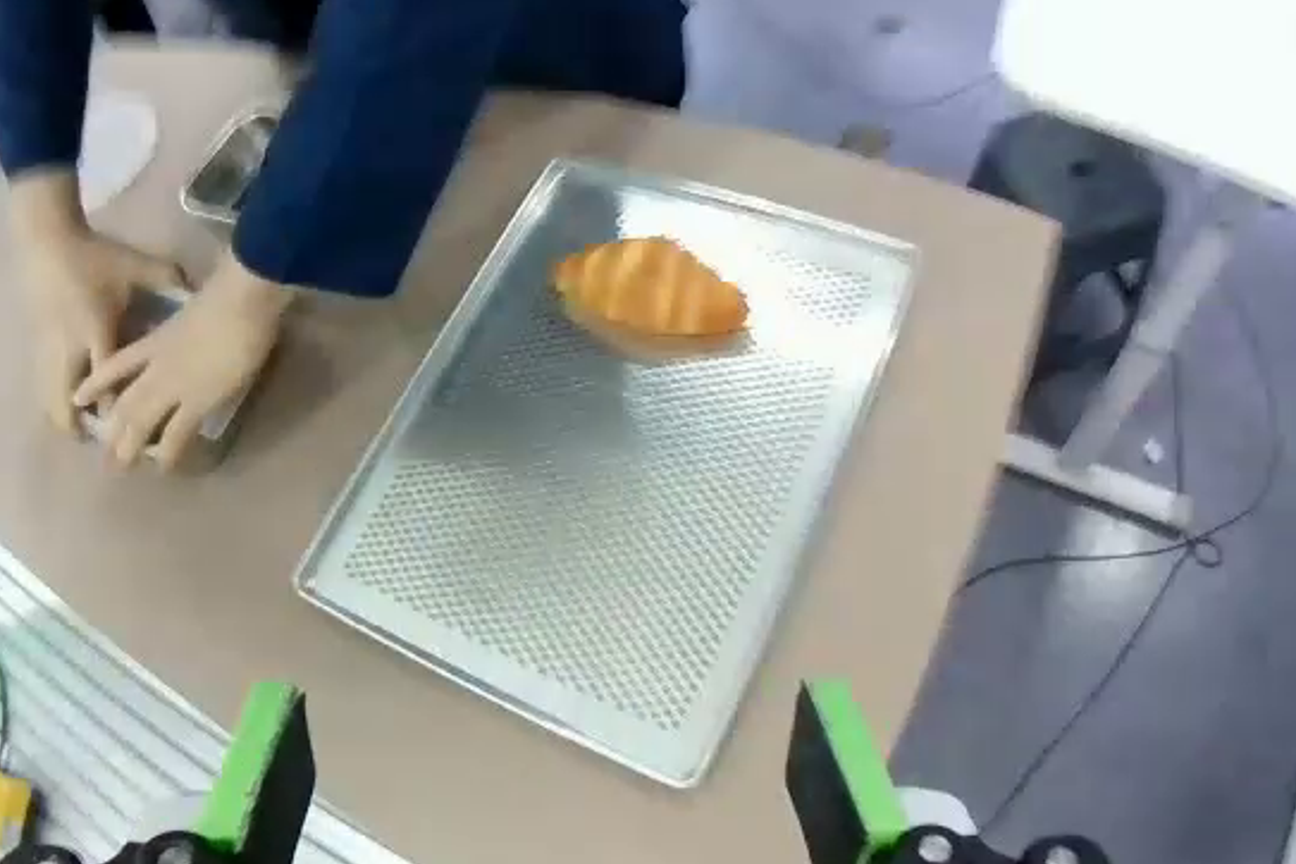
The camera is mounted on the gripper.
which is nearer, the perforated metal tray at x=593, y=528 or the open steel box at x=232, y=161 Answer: the perforated metal tray
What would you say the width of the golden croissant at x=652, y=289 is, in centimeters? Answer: 7.2 centimeters
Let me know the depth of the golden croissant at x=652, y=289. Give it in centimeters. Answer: 57.7 centimeters
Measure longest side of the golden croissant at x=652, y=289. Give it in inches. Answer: 5.2 inches
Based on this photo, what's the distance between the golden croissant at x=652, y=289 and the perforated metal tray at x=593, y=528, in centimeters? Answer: 16.6 centimeters
